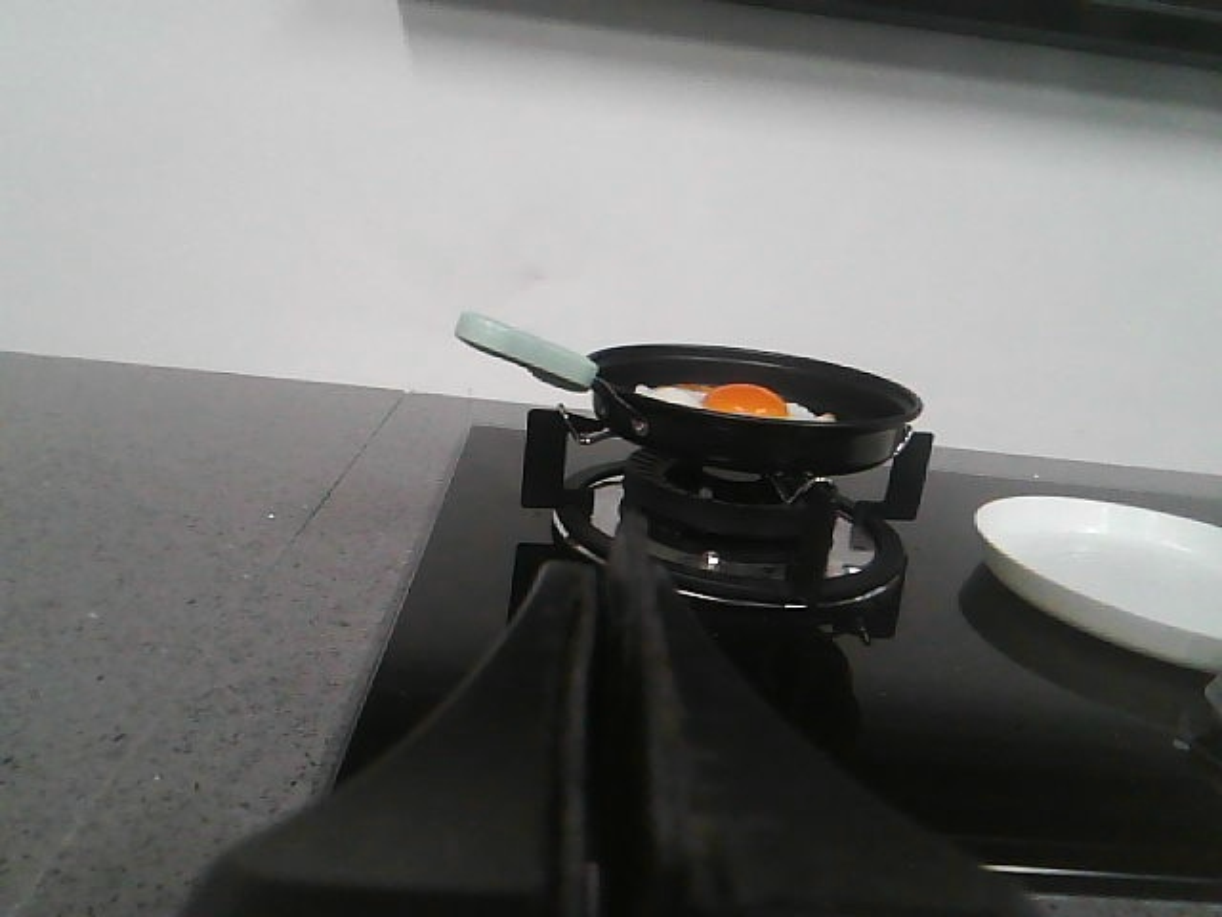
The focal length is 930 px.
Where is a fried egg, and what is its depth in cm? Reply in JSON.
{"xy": [749, 400], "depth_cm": 46.4}
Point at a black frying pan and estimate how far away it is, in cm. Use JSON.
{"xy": [739, 447], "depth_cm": 38.9}
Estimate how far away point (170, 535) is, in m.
0.43
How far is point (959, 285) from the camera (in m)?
0.74
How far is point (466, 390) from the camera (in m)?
0.74
